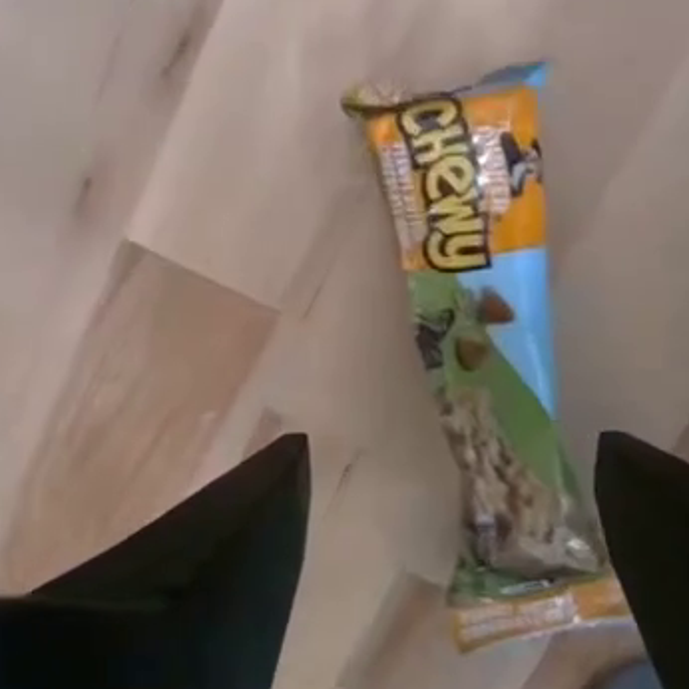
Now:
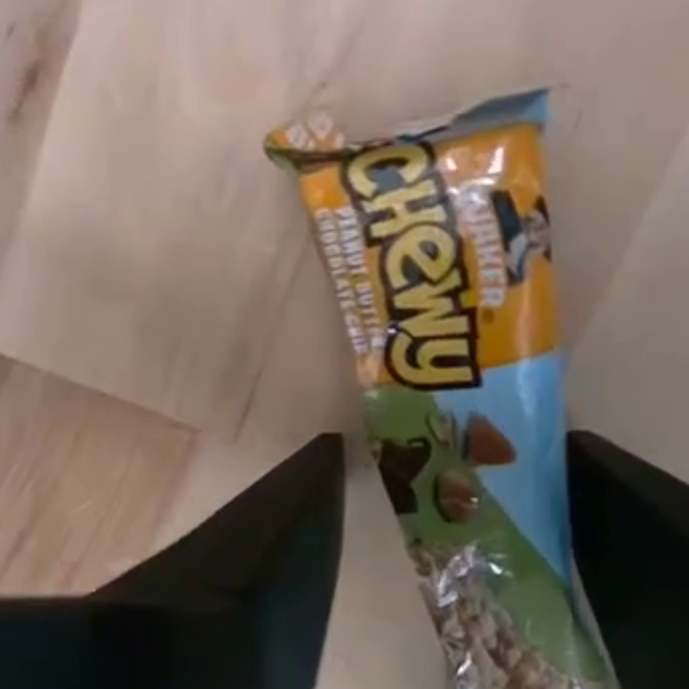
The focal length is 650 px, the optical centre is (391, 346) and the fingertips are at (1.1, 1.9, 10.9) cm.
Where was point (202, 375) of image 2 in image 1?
[284, 269]
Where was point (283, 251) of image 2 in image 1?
[350, 181]
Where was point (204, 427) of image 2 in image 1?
[282, 308]
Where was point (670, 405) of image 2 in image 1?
[633, 314]
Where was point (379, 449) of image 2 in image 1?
[417, 321]
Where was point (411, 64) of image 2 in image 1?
[453, 47]
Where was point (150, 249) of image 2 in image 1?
[252, 176]
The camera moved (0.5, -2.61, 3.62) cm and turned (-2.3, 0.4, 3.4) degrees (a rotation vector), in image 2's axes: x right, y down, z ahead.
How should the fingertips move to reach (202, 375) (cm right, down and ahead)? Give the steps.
In image 1: (284, 269)
Lens distortion: small
Without the rotation = (284, 269) rotated by (2.3, -0.4, -3.4) degrees = (274, 249)
Parallax in y = 249 - 375 = -126 px
Pixels from centre = 249 - 346 = -97 px
Depth = (focal length * move down - pixels from centre * move ahead) / parallax = (650 * (-2.61) - (-97) * 3.62) / (-126) = (-1696.5 - (-351.14)) / (-126) = -1345.36 / (-126) = 10.7 cm
Right of the camera = (x - centre x) * depth / focal length = (202 - 391) * 10.7 / 650 = -3.1 cm
Down from the camera = (y - centre y) * depth / focal length = (375 - 346) * 10.7 / 650 = 0.5 cm
From the fingertips = (right, down, depth) - fingertips = (-3.1, 0.5, 10.7) - (1.1, 1.9, 10.9) = (-4.2, -1.4, -0.2) cm
If I closed now, would that point be between the fingertips? maybe
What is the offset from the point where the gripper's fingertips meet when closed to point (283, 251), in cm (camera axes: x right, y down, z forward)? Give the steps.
In image 1: (350, 181)
Lens distortion: small
Without the rotation = (350, 181) rotated by (2.3, -0.4, -3.4) degrees = (334, 156)
Parallax in y = 156 - 251 = -95 px
Pixels from centre = 156 - 346 = -190 px
Depth = (focal length * move down - pixels from centre * move ahead) / parallax = (650 * (-2.61) - (-190) * 3.62) / (-95) = (-1696.5 - (-687.8)) / (-95) = -1008.7 / (-95) = 10.6 cm
Right of the camera = (x - centre x) * depth / focal length = (283 - 391) * 10.6 / 650 = -1.8 cm
Down from the camera = (y - centre y) * depth / focal length = (251 - 346) * 10.6 / 650 = -1.5 cm
From the fingertips = (right, down, depth) - fingertips = (-1.8, -1.5, 10.6) - (1.1, 1.9, 10.9) = (-2.9, -3.4, -0.3) cm
If I closed now, would that point be between the fingertips? no
